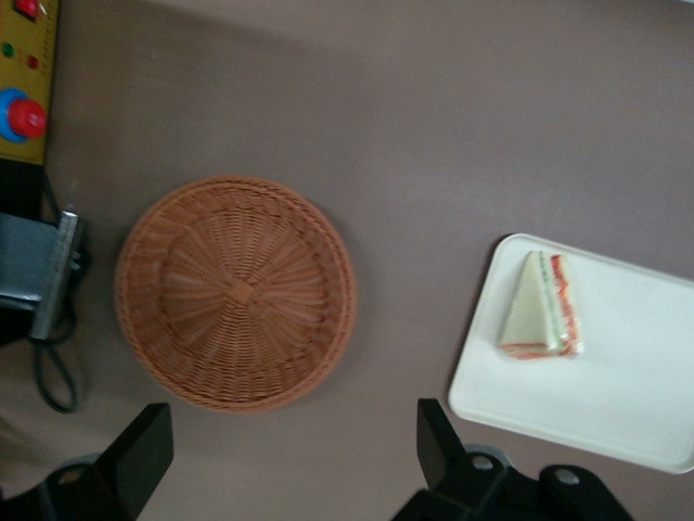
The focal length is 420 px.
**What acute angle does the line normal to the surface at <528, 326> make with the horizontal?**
1 deg

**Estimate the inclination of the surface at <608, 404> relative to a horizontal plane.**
0 deg

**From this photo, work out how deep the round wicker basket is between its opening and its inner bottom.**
47 millimetres

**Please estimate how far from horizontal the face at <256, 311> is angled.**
1 deg

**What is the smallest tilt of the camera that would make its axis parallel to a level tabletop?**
85 deg

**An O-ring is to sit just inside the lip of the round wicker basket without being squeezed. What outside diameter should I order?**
276 millimetres

